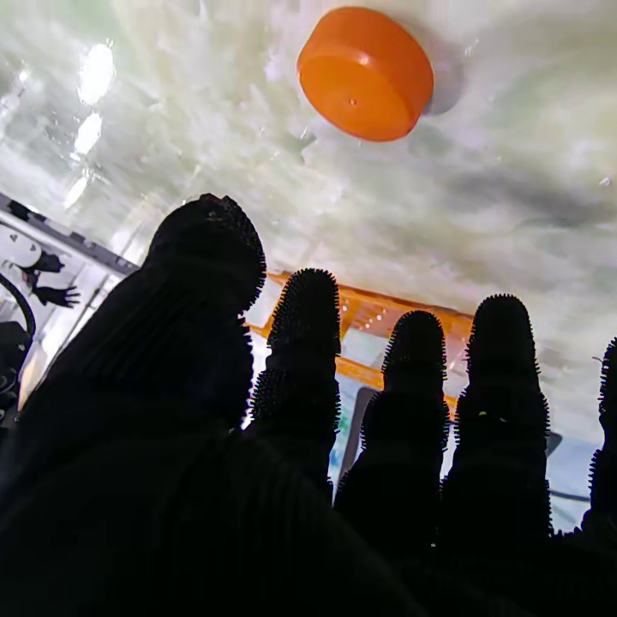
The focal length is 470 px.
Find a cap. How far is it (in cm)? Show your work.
Position in the image: (365, 73)
Opposite edges: (309, 38), (424, 110)
Size in pixels = √((424 - 309)² + (110 - 38)²) = 136 px
True size ≈ 3.4 cm
Distance = focal length × true size / size in pixels = 470 × 3.4 / 136 = 11.8 cm
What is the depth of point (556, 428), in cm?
51.6
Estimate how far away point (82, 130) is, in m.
0.286
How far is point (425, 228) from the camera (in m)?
0.208
